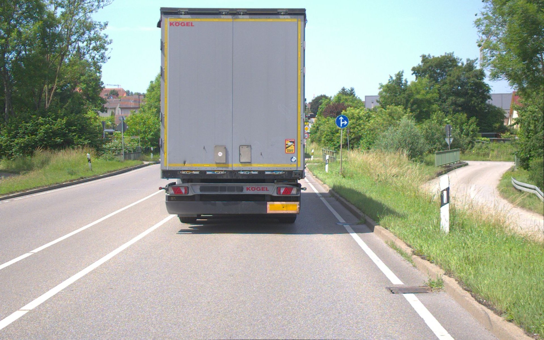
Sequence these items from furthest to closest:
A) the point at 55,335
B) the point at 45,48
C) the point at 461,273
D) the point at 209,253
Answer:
the point at 45,48 > the point at 209,253 > the point at 461,273 > the point at 55,335

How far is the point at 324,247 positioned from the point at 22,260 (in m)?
5.15

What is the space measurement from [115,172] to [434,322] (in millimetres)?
41410

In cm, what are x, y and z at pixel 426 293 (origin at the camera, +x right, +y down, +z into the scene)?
(167, 135, 1036)

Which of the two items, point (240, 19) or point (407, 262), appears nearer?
point (407, 262)

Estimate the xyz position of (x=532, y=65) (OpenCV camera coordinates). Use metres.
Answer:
(9.06, -3.48, 33.49)

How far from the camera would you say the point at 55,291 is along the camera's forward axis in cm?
1049

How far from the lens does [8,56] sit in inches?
2514

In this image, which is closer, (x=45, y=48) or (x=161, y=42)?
(x=161, y=42)

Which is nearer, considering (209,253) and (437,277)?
(437,277)

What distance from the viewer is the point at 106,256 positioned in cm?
1393

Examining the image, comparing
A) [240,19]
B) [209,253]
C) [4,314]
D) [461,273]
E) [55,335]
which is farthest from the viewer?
[240,19]

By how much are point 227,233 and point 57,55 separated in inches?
2259

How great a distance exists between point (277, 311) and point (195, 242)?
701 cm

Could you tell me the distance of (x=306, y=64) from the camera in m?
16.6

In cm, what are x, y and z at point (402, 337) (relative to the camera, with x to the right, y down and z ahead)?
(109, 140, 803)

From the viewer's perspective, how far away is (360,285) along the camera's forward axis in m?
11.1

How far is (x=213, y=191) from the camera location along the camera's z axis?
16650mm

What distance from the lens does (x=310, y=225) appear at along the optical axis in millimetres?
19740

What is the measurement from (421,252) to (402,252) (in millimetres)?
976

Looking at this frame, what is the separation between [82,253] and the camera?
565 inches

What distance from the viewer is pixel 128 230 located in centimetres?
1833

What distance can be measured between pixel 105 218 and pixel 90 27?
1980 inches
